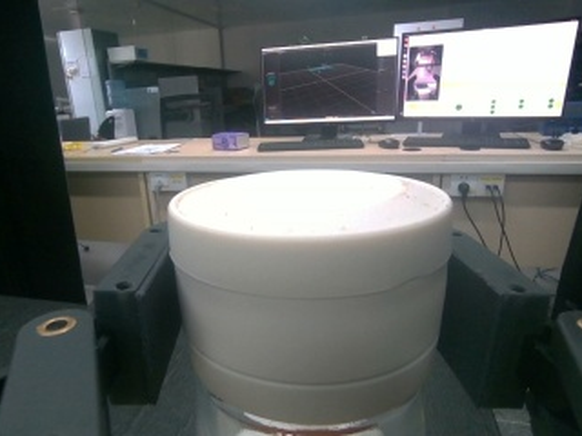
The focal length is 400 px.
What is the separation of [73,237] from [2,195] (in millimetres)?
294

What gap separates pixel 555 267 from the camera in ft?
4.765

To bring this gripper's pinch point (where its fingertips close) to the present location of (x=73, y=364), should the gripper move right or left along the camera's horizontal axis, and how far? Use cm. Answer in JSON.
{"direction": "left", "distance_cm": 3.3}

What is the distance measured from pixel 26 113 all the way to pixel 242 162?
2.512ft

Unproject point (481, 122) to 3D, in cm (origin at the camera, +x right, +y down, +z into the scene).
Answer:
(77.5, -39.2, 167.7)

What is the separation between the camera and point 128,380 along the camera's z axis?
7.1 cm

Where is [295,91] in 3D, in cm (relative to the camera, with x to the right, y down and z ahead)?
(1.8, -58.8, 185.0)

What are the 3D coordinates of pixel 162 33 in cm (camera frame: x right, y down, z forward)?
(-129.5, -186.1, 389.7)

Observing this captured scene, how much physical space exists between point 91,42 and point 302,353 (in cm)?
406.9

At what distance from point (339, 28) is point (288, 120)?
2.270 meters

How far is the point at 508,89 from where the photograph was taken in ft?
5.226

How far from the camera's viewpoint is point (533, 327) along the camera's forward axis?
72mm

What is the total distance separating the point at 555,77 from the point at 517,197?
49.9 centimetres

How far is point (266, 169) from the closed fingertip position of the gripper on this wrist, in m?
1.456

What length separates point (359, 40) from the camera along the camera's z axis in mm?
1767

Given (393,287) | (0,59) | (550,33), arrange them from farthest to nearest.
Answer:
(550,33) > (0,59) > (393,287)

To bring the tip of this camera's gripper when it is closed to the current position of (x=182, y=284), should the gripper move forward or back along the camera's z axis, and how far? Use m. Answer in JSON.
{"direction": "back", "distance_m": 0.041}

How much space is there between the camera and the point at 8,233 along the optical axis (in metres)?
1.401

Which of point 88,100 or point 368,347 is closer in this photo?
point 368,347

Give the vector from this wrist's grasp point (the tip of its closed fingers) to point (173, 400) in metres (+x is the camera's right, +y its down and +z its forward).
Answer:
(-0.064, 0.092, 0.097)

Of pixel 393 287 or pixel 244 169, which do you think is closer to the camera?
pixel 393 287

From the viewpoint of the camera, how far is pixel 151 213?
1760mm

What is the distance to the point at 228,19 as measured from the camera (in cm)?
378.0

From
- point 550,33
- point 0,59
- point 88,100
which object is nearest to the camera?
point 0,59

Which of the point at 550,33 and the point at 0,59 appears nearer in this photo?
the point at 0,59

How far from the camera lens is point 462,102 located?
168.0cm

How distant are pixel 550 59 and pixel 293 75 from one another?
99.1 cm
